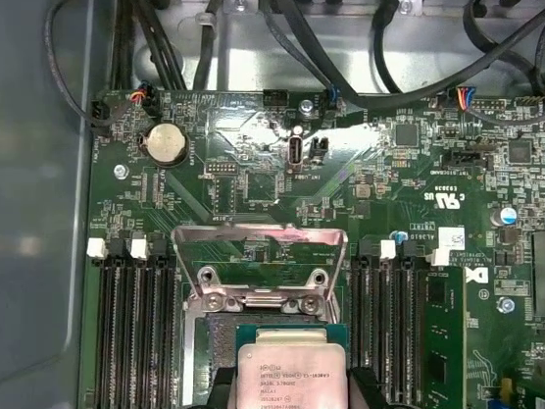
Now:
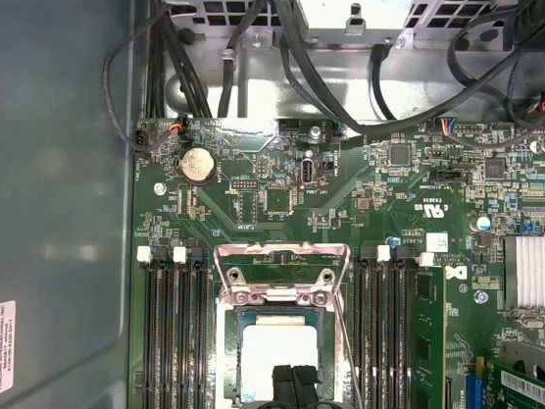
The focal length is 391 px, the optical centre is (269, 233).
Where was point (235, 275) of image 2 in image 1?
[208, 275]
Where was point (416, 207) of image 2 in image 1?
[426, 196]
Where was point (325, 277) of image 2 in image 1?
[317, 278]
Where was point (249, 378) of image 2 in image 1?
hidden
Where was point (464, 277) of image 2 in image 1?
[484, 280]
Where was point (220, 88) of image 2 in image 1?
[197, 59]
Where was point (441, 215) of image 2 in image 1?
[456, 206]
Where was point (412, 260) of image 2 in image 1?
[421, 259]
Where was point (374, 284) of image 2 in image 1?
[376, 288]
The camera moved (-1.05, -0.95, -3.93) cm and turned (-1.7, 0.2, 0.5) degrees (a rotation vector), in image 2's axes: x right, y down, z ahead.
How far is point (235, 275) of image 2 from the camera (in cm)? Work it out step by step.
In image 1: (208, 275)
Lens distortion: small
Corrected for the turn = (208, 275) rotated by (1.7, -0.2, -0.5) degrees = (207, 264)
Parallax in x = 207 - 235 = -28 px
Pixels from centre = 207 - 269 = -62 px
Depth = (focal length * move right - pixels from centre * move ahead) / parallax = (391 * (-1.05) - (-62) * (-3.93)) / (-28) = (-410.55 - 243.66) / (-28) = -654.21 / (-28) = 23.4 cm
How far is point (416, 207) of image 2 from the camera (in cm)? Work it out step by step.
In image 1: (426, 196)
Lens distortion: small
Corrected for the turn = (426, 196) rotated by (1.7, -0.2, -0.5) degrees = (425, 183)
Parallax in y = 183 - 207 = -24 px
Pixels from centre = 183 - 233 = -50 px
Depth = (focal length * move down - pixels from centre * move ahead) / parallax = (391 * (-0.95) - (-50) * (-3.93)) / (-24) = (-371.45 - 196.5) / (-24) = -567.95 / (-24) = 23.7 cm
